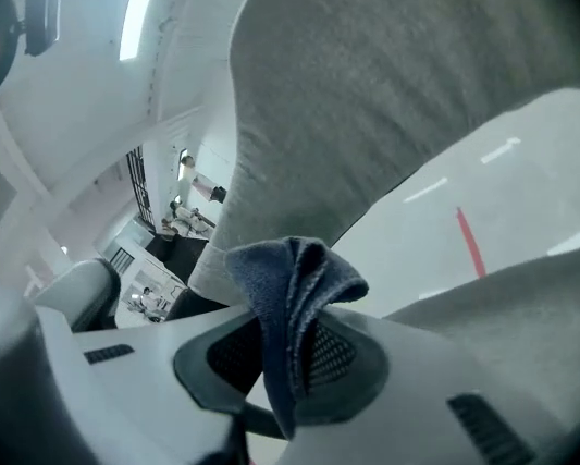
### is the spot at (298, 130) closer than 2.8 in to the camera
No.

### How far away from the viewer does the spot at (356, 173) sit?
5.6 in.

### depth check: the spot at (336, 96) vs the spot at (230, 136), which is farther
The spot at (230, 136).

